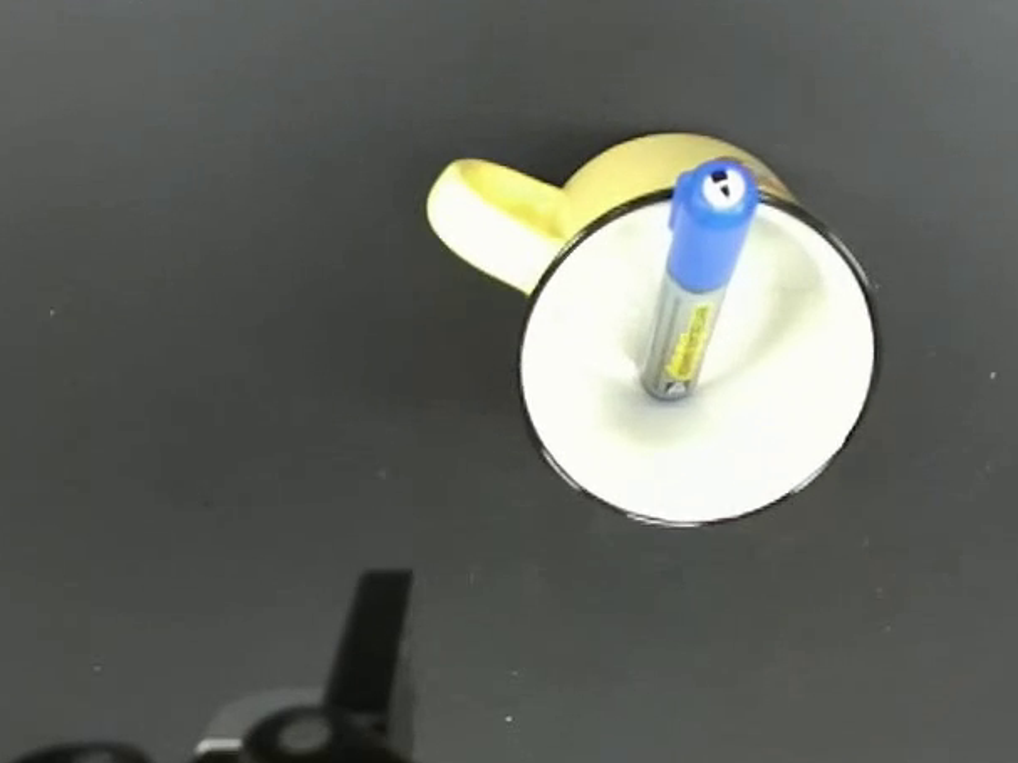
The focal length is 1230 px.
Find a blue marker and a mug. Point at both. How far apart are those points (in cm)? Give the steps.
Blue marker: at (716, 192), depth ≈ 27.6 cm
Mug: at (695, 460), depth ≈ 33.8 cm
Difference in the image plane ≈ 6.0 cm
Depth difference = 33.8 - 27.6 = 6.2 cm
Distance = √(difference in the image plane² + depth difference²) = √(6.0² + 6.2²) = 8.6 cm
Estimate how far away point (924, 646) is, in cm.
46.8
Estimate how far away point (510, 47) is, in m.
0.366
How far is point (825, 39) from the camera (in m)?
0.364
